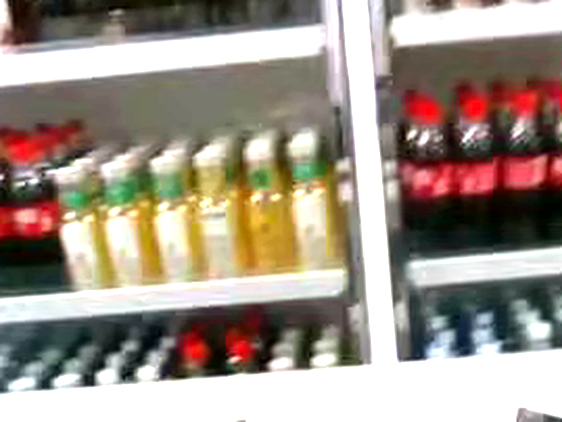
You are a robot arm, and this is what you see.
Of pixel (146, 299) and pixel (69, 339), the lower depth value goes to pixel (146, 299).
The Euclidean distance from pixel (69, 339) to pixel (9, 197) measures 34.8 centimeters.
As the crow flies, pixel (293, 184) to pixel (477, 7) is 37.5 centimeters.
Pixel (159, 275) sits 112.0 centimeters from the camera.
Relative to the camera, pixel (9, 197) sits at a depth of 112.8 centimeters.
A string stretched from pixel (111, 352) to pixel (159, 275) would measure 26.5 centimeters.
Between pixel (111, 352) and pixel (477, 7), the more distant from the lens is pixel (111, 352).
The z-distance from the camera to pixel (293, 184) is 108.7 centimeters.
